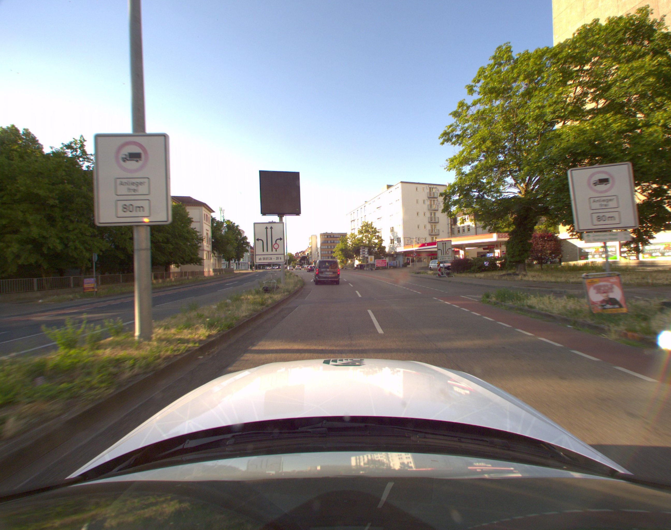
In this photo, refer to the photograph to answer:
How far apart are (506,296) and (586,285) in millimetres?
8146

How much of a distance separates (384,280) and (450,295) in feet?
34.8

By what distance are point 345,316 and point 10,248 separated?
21.3m

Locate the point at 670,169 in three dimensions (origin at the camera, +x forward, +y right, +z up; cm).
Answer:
(1077, 1416, 396)

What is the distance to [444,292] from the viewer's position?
42.3ft

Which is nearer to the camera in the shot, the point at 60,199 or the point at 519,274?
the point at 519,274

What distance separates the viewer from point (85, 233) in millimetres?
17987

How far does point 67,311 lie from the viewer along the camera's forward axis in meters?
10.5

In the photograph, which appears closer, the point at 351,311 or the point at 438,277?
the point at 351,311

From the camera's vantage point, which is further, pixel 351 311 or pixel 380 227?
pixel 380 227

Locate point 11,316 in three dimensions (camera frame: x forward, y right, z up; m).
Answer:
(10.04, -13.14, -2.08)

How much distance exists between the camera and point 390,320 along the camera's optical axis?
6687mm

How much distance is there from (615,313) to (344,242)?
207ft

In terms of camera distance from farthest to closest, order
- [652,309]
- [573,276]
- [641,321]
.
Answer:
[573,276] > [652,309] > [641,321]

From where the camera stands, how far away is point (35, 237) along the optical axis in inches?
621

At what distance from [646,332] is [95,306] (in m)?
18.2

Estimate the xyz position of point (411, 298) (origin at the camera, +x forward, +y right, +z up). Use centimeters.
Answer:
(1075, 307, -147)

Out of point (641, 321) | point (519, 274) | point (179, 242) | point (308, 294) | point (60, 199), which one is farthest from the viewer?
point (179, 242)

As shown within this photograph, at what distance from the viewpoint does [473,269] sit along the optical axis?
79.3ft

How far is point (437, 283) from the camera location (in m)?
18.4

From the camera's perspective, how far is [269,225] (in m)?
12.4

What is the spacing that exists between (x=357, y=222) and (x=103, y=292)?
220 feet

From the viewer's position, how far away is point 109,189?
4.45m
